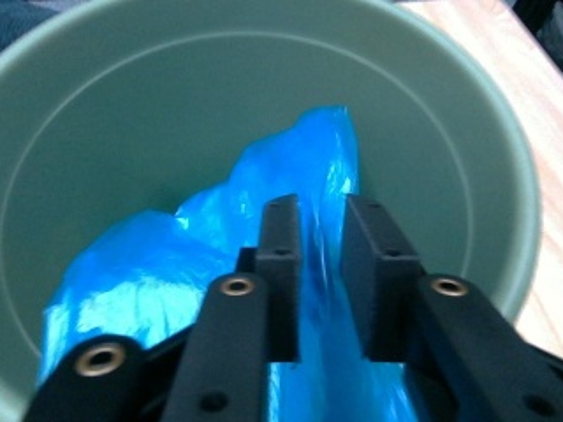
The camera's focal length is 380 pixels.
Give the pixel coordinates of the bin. column 131, row 113
